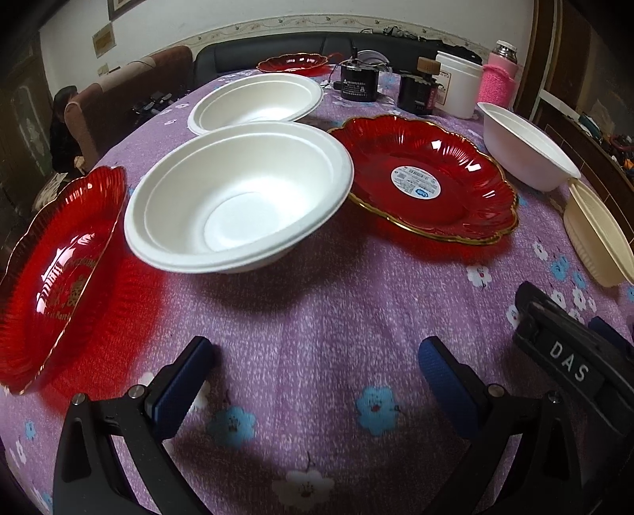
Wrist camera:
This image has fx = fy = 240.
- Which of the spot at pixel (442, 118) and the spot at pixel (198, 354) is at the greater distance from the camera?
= spot at pixel (442, 118)
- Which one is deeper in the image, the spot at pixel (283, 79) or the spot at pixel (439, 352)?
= spot at pixel (283, 79)
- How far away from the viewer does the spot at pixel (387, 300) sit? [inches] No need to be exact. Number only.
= 5
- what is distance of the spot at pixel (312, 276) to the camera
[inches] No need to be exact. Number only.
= 5
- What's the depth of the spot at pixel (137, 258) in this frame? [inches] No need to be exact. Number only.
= 6
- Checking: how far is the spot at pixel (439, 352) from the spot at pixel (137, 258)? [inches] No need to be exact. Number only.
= 8
